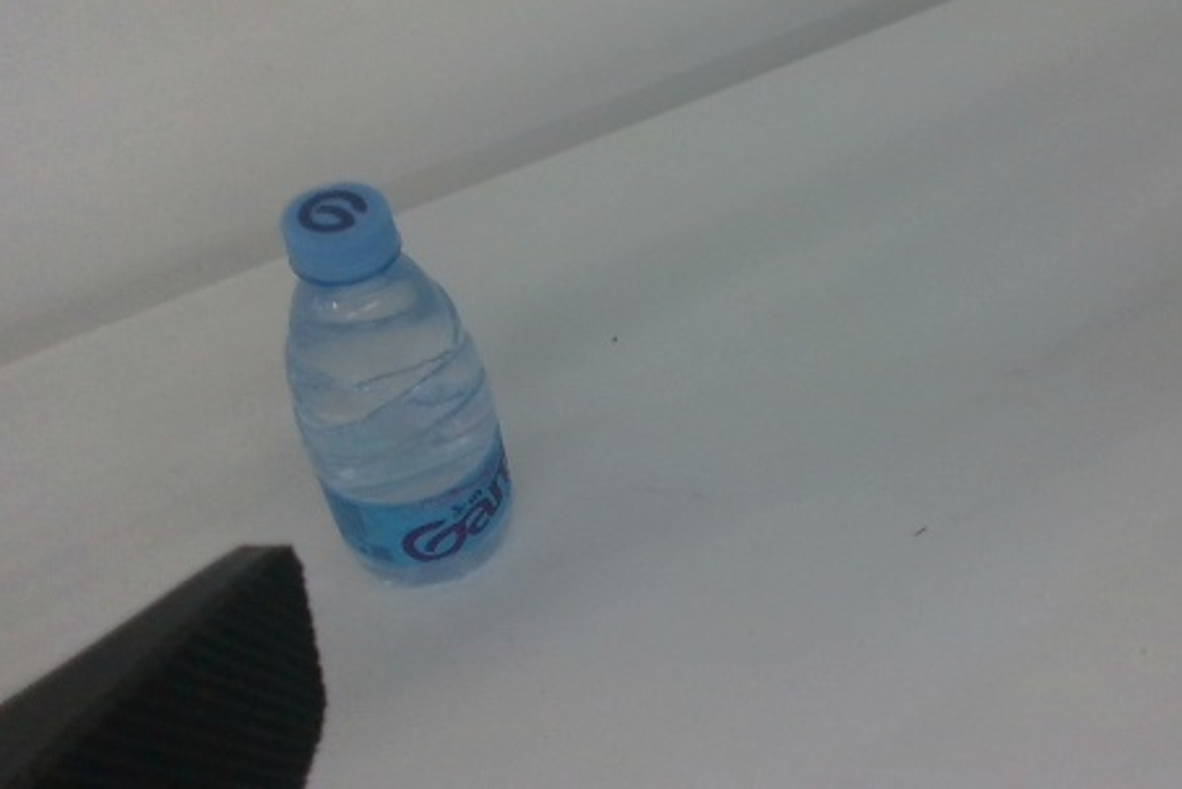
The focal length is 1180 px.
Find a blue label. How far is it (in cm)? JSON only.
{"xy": [404, 532], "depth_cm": 42.7}
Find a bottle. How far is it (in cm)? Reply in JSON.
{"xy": [394, 402], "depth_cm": 38.6}
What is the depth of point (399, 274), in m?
0.37
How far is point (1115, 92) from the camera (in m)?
0.66
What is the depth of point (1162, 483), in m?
0.49
